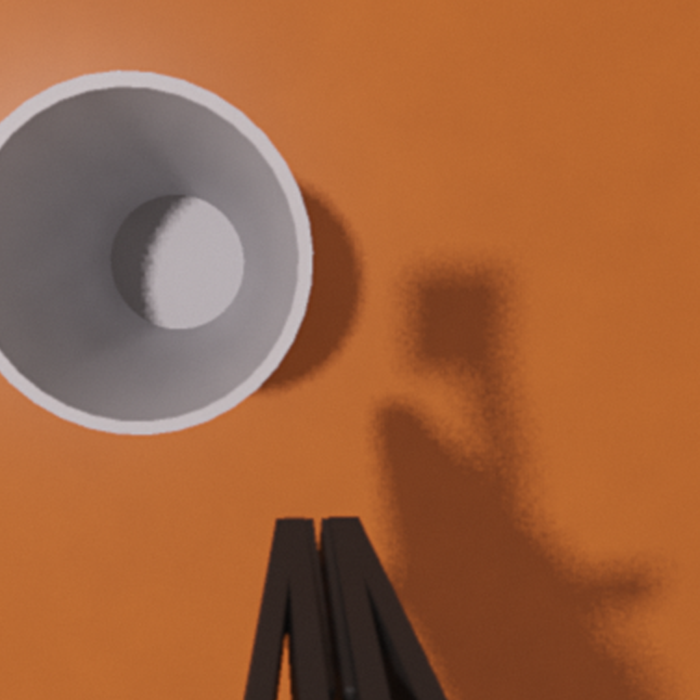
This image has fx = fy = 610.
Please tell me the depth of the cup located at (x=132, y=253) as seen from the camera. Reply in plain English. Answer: The cup located at (x=132, y=253) lies at roughly 0.222 metres from the camera.
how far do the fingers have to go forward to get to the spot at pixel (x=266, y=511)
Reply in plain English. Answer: The approach depth from the fingertips to the spot at pixel (x=266, y=511) is about 0.109 metres.
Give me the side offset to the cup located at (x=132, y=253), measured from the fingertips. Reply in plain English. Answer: The lateral move that lines the hand up with the cup located at (x=132, y=253) is 0.051 metres to the left.
